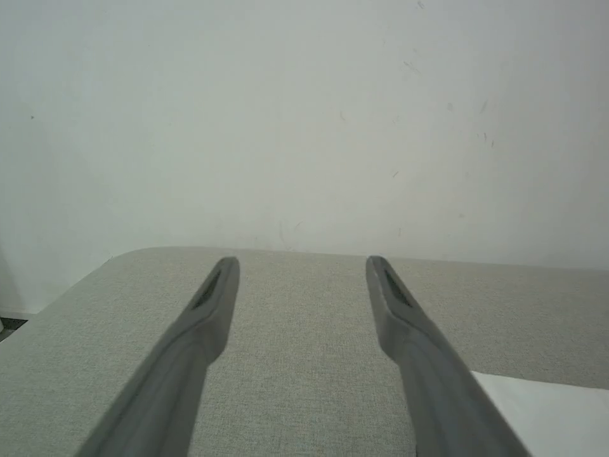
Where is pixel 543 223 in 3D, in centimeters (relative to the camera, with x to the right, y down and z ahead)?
(51.9, -1.0, 65.6)

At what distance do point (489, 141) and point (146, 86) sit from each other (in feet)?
2.245

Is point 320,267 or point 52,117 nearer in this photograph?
point 320,267

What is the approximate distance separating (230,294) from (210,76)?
0.611 metres

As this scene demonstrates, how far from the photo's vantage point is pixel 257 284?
443 mm

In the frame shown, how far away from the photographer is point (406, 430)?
0.249 meters

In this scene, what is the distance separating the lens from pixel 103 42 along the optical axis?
58.5 cm

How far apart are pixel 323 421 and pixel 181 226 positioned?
1.927 feet

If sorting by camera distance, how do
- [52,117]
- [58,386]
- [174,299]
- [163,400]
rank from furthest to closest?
[52,117], [174,299], [58,386], [163,400]

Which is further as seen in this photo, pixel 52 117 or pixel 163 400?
pixel 52 117

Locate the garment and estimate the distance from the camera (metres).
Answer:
[595,419], 0.251 metres

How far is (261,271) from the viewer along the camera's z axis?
477 millimetres

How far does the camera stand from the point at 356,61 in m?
0.563

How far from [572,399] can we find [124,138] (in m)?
0.809

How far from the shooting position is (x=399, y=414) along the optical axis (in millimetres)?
260

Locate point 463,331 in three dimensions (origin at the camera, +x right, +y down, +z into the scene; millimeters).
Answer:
(178, 116, 348)

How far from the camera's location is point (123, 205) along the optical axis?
0.725 m

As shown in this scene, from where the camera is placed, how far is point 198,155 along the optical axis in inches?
26.03
